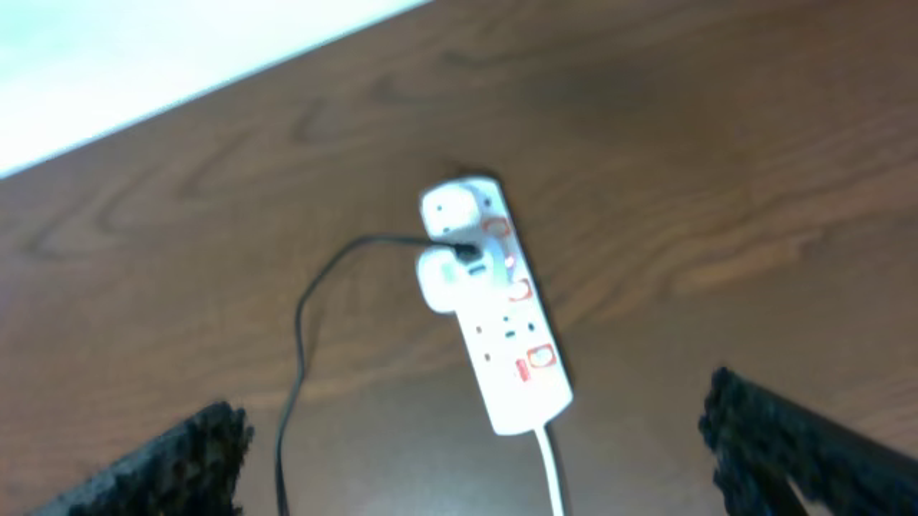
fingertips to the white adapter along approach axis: 23 cm
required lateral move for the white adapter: right
